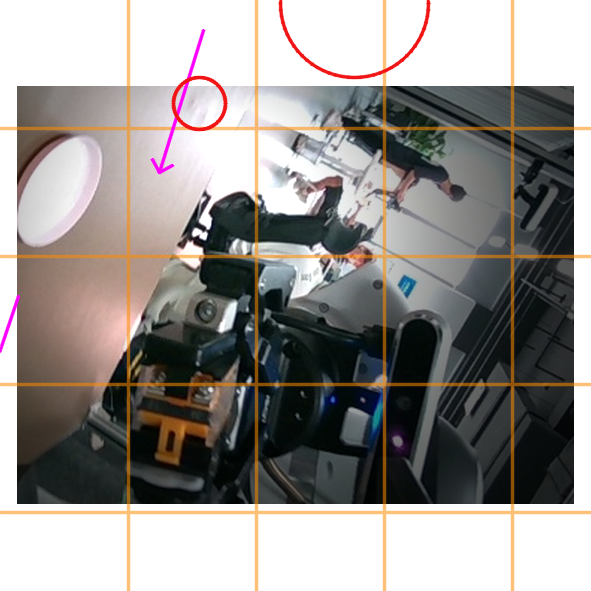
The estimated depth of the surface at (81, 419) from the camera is 162.9 cm.
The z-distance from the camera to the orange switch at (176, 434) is 21.6 cm.
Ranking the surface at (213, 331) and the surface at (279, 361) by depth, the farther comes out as the surface at (279, 361).
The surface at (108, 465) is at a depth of 165.5 cm.
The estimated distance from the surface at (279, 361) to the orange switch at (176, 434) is 7.3 cm.
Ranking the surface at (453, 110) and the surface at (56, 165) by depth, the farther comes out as the surface at (453, 110).
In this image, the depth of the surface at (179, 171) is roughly 131.9 cm.
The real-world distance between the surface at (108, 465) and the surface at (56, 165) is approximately 108.7 cm.
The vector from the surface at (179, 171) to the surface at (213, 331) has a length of 115.3 cm.
